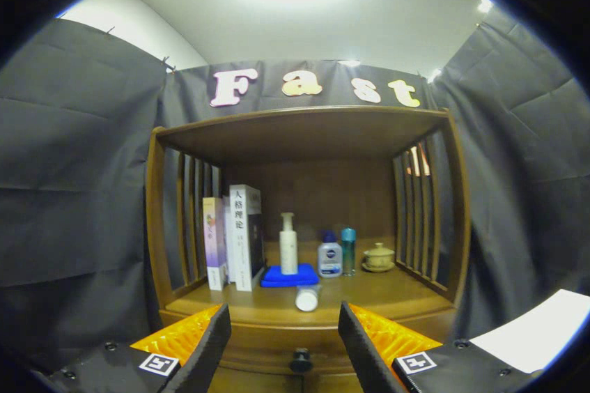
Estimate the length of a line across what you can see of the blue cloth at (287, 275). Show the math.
True span: about 12.7 cm
Endpoints: (263, 277), (315, 273)
Span in the image = sqrt((315 - 263)^2 + (277 - 273)^2) = 52 px
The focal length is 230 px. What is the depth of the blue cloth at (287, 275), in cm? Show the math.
Distance from the camera = focal length * true span / span in the image = 230 * 12.7 / 52 = 56.2 cm
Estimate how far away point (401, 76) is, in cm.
114.2
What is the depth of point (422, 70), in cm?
120.8
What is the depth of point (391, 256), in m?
0.56
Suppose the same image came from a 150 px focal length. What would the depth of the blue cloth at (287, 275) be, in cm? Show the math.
Distance from the camera = focal length * true span / span in the image = 150 * 12.7 / 52 = 36.6 cm
